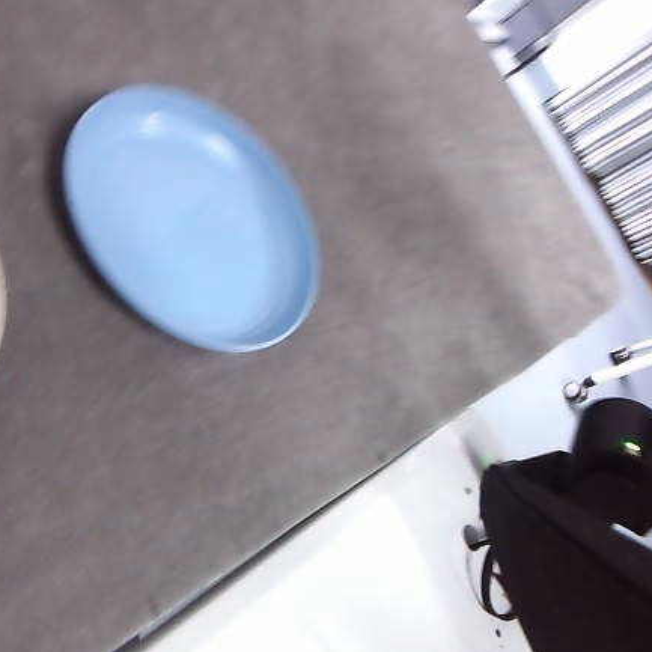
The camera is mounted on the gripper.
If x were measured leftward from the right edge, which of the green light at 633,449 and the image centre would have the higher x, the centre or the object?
the centre
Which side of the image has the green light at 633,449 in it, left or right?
right
